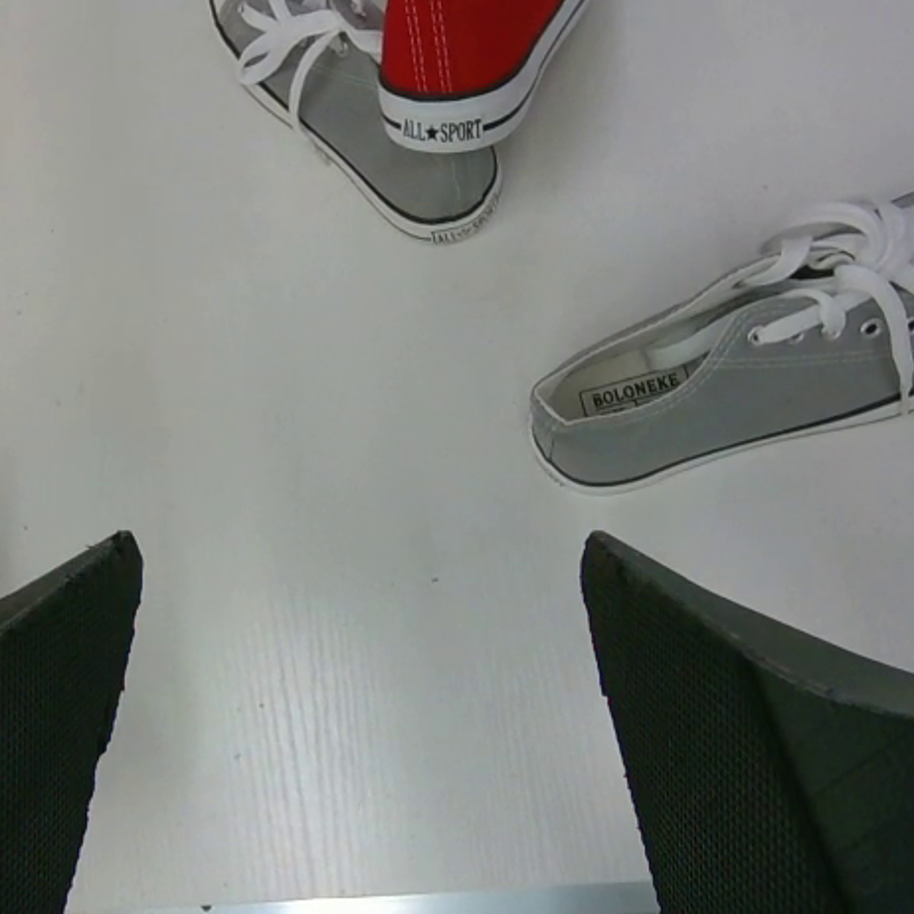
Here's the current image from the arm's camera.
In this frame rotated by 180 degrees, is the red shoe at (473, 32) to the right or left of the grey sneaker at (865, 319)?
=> right
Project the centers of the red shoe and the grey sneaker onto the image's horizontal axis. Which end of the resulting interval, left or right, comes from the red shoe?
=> left
